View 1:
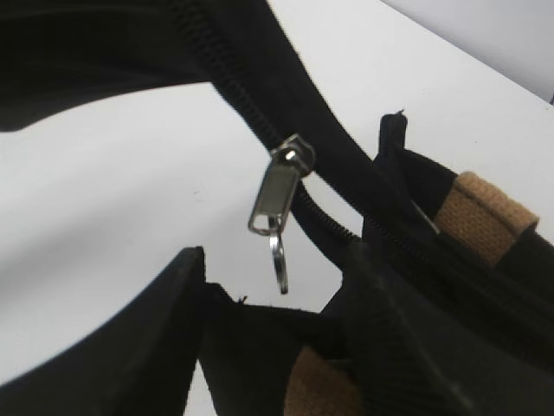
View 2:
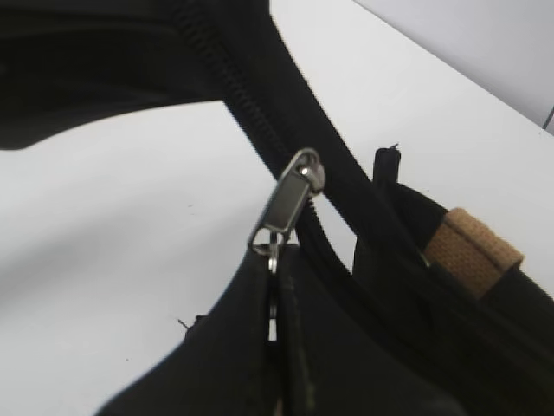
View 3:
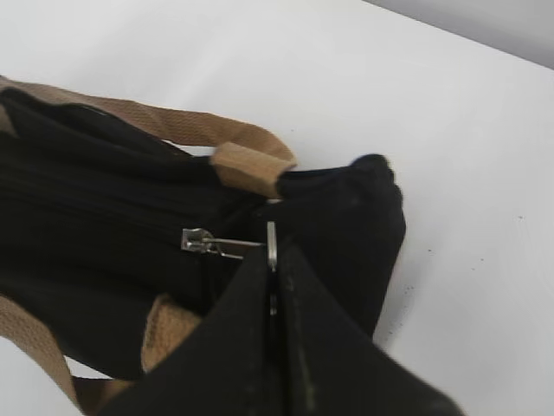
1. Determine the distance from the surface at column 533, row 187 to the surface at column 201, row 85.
~28.7 cm
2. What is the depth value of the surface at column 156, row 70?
~41.4 cm
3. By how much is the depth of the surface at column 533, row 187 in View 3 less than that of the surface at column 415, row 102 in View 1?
9.7 cm
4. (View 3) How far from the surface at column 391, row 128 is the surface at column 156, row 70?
~23.1 cm
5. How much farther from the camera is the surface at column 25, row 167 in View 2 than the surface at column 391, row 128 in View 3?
9.1 cm
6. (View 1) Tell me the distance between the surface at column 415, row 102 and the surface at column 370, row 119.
~4.6 cm
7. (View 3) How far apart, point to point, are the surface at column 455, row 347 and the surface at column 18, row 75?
~48.2 cm
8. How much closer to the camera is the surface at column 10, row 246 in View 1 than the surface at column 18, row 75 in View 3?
7.1 cm
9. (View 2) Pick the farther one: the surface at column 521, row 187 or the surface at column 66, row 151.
The surface at column 66, row 151
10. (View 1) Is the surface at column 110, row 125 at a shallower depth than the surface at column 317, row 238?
No
